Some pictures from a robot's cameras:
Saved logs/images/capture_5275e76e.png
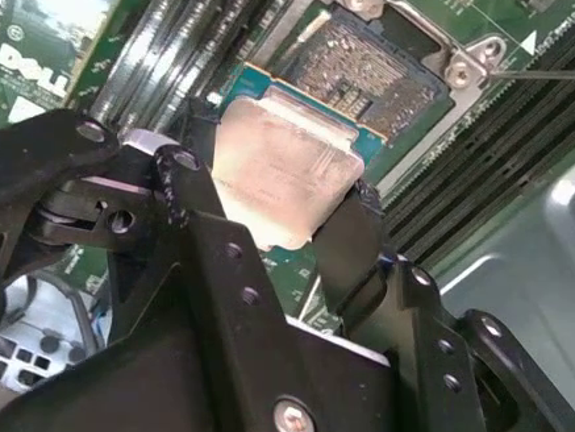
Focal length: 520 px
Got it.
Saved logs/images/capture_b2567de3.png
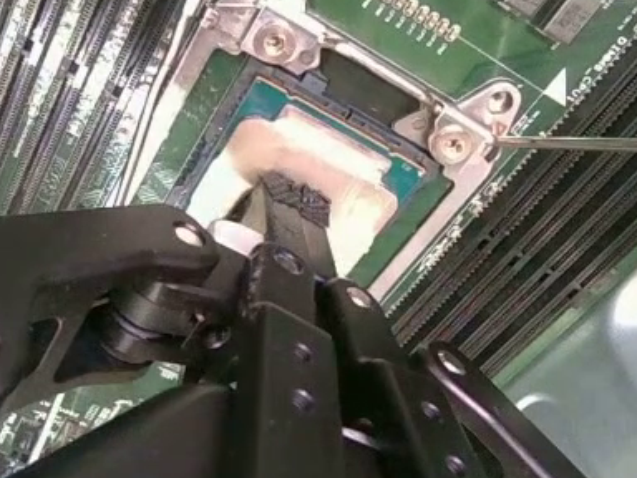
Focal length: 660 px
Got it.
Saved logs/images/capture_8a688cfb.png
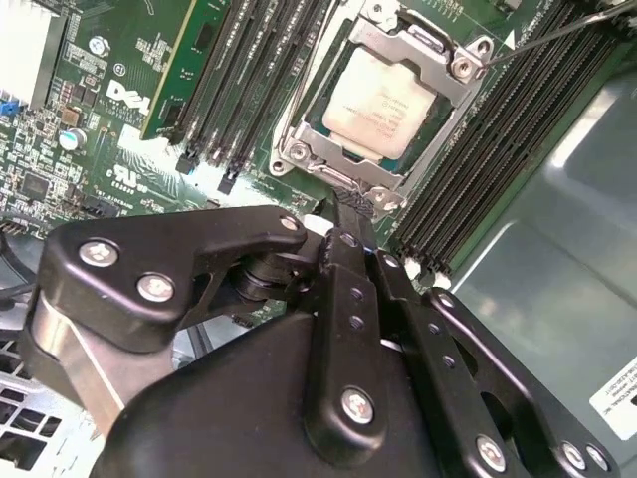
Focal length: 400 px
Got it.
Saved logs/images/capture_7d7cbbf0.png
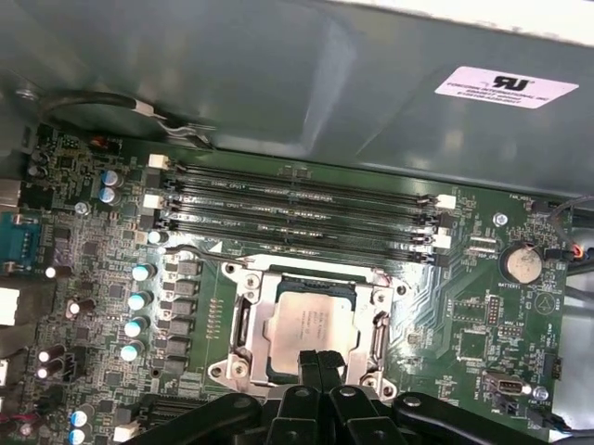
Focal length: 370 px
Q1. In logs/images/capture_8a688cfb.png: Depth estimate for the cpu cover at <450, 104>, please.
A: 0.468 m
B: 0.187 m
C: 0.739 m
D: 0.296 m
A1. B

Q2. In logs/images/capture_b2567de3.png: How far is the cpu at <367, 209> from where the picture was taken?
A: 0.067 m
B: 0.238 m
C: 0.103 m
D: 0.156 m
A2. D

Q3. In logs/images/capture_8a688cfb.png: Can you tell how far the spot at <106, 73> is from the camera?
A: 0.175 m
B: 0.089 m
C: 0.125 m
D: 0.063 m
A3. A

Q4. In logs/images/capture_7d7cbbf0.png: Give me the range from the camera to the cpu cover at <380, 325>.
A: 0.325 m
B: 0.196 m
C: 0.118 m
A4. B

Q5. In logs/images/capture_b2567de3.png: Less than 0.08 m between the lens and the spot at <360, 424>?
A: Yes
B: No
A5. B

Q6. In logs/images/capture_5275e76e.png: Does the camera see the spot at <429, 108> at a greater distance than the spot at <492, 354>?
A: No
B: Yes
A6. B

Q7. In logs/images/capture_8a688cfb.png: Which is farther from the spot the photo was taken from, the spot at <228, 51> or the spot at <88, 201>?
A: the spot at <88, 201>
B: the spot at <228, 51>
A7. A

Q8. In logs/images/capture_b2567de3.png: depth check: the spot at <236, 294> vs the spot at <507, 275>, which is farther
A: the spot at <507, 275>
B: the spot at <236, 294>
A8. A

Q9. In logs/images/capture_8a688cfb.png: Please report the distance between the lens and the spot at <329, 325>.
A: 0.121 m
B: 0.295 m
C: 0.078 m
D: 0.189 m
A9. C

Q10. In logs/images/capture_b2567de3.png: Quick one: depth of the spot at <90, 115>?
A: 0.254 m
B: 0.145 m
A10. B

